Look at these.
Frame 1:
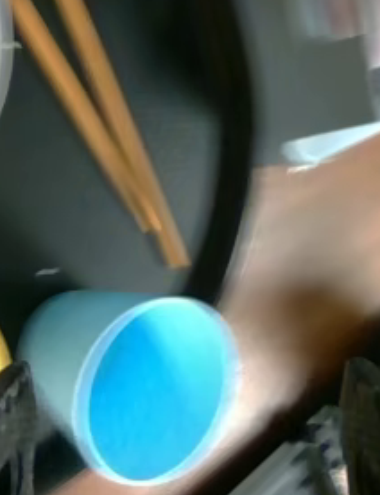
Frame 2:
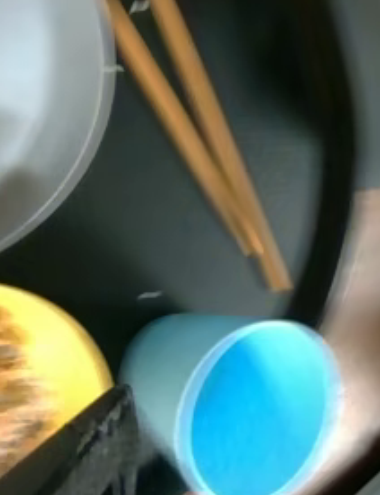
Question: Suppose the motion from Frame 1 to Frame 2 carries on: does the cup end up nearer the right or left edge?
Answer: right

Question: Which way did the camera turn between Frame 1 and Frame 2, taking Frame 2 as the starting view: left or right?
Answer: right

